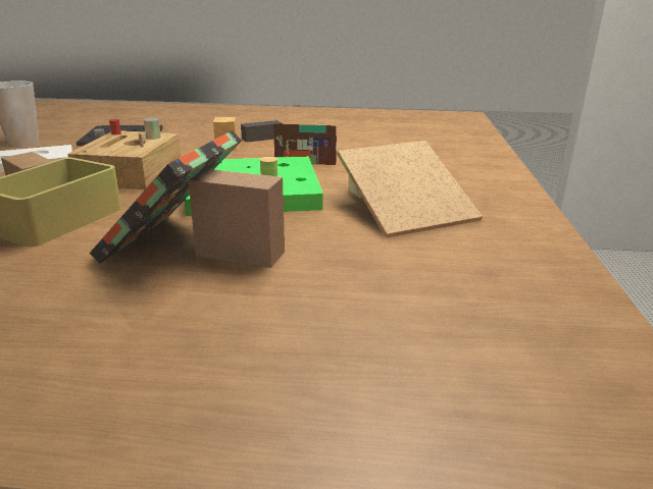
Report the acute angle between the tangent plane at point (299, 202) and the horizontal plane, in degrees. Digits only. 90
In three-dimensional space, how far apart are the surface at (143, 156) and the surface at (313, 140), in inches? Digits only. 11.1
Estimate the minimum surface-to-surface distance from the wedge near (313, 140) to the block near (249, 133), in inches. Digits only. 4.9
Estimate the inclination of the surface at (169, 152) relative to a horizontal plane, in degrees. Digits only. 90
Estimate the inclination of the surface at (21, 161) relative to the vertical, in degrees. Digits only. 89
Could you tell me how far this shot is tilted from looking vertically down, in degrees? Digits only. 64
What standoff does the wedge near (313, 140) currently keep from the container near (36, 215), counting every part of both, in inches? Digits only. 11.4
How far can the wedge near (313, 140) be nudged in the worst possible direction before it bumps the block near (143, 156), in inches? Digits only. 6.4
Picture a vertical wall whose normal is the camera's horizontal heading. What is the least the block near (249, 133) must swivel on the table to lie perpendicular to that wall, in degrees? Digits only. 63
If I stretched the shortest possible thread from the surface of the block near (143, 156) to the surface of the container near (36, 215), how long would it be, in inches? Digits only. 1.8
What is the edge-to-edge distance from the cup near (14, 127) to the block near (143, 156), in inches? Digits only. 7.8
